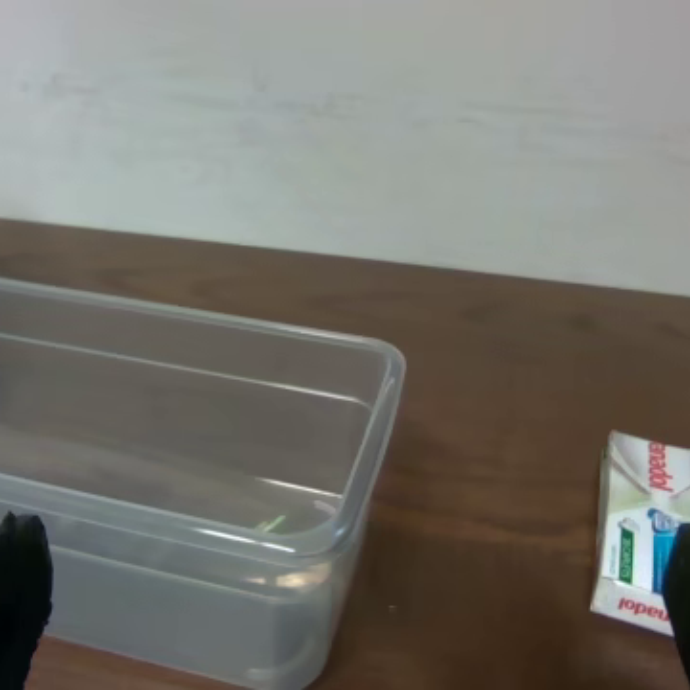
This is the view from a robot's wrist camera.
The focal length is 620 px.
Would moving the gripper 0.31 metres in its pointing direction leave it still before the container at (163, 424)?
a: No
b: Yes
Answer:
a
What lateral offset separates the container at (163, 424) from the gripper's fingertips?
a: right: 0.110 metres
b: left: 0.110 metres
Answer:
b
